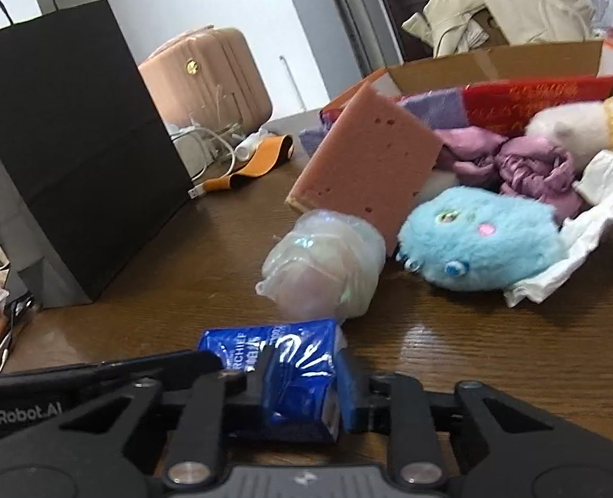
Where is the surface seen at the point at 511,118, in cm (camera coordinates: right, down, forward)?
(17.0, -11.0, 28.5)

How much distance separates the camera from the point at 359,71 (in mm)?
3395

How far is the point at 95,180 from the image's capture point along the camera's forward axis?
0.393m

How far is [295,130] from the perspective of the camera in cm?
68.3

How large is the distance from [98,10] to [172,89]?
270 millimetres

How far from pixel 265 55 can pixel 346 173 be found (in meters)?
2.974

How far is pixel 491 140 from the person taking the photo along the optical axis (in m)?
0.248

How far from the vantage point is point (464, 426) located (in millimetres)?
76

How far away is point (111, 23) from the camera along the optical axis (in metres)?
0.423

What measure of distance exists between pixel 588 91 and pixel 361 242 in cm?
23.6

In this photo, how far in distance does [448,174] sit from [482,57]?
0.304 m

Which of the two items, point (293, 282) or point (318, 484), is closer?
point (318, 484)

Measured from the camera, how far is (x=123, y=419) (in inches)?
2.72

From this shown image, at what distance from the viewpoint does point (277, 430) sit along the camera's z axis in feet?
0.480

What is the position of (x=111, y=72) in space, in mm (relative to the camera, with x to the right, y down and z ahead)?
(-248, -228, 424)

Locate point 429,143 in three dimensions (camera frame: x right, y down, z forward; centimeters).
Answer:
(8.3, -7.2, 25.3)

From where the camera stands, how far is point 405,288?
0.715 ft

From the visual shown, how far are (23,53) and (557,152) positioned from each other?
19.65 inches

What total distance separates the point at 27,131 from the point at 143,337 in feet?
0.823

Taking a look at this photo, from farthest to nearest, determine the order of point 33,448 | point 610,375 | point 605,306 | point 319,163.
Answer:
point 319,163, point 605,306, point 610,375, point 33,448

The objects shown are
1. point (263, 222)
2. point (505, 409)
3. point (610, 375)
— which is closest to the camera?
point (505, 409)

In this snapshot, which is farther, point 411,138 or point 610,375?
point 411,138

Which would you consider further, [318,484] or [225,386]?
[225,386]
